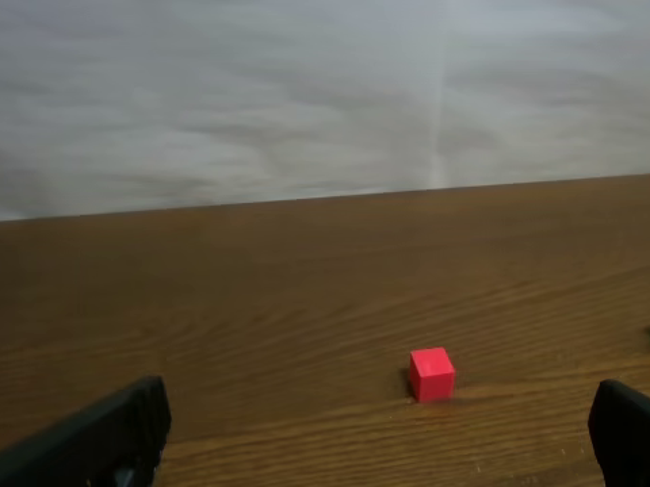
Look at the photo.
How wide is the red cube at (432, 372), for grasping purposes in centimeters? About 3.1 cm.
